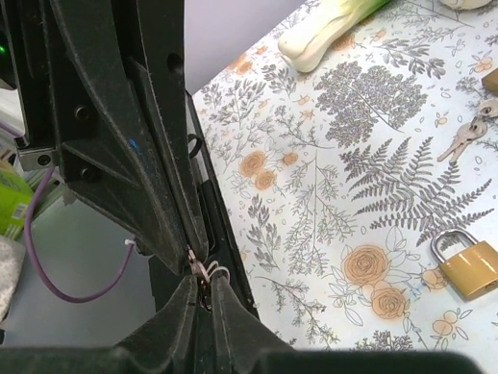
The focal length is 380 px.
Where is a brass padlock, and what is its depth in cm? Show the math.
Location: (476, 269)
Edge pixels: (450, 280), (486, 243)
Apparent size = sqrt((486 - 450)^2 + (280 - 243)^2) = 52 px
Real size: about 3.7 cm
Depth = focal length * real size / apparent size = 380 * 3.7 / 52 = 27.0 cm
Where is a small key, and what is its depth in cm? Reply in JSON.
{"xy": [468, 132], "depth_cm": 33.1}
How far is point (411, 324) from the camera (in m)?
0.291
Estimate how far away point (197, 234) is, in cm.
14.7
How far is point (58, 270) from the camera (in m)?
0.693
